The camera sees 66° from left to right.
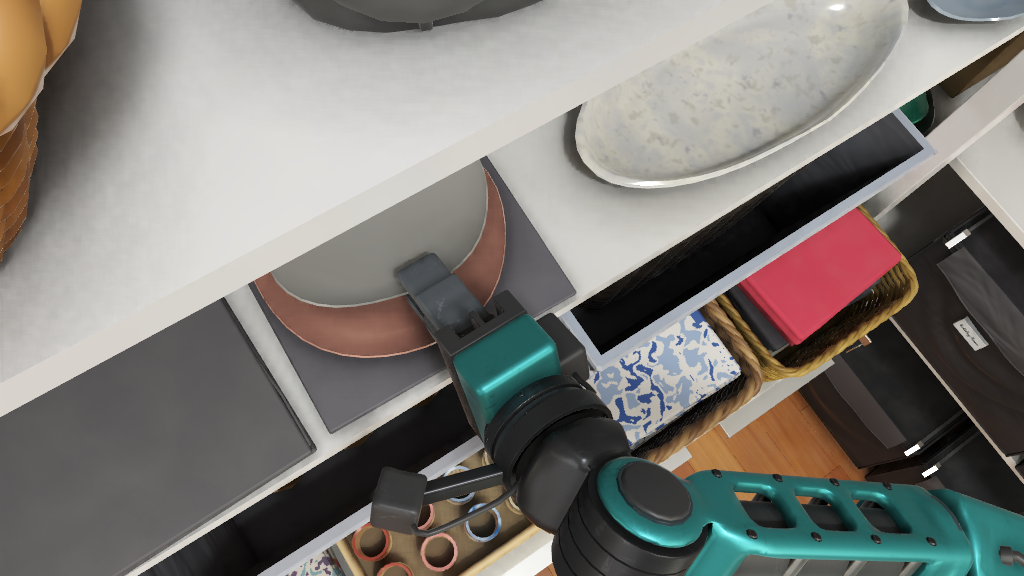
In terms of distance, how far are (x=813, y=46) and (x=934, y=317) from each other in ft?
2.337

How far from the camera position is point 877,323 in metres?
1.028

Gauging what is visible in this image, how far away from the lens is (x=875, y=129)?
0.785m

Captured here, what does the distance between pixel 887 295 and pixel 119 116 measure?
1071 millimetres

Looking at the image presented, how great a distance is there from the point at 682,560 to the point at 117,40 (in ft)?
0.988

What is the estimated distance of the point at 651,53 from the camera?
0.271m

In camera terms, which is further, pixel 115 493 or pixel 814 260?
pixel 814 260

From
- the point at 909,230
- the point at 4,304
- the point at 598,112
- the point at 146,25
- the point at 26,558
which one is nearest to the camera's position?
the point at 4,304

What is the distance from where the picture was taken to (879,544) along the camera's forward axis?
0.404m

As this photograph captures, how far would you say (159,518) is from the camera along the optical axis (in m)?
0.489

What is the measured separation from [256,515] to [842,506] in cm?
59.4

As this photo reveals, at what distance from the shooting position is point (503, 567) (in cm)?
101.8

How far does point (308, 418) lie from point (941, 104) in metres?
0.941

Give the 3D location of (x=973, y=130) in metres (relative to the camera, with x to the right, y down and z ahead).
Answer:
(0.528, -0.180, 0.905)

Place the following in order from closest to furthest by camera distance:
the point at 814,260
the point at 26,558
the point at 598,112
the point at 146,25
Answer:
1. the point at 146,25
2. the point at 26,558
3. the point at 598,112
4. the point at 814,260

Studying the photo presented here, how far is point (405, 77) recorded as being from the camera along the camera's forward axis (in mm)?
249

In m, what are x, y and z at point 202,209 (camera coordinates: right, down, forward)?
(-0.090, -0.023, 0.229)

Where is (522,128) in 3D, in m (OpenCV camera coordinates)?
(0.003, -0.053, 0.262)

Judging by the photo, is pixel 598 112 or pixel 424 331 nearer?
pixel 424 331

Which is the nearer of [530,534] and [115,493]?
[115,493]

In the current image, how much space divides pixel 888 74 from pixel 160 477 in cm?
63.0

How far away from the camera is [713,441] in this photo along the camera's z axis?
5.400ft

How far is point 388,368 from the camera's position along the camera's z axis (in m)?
0.533
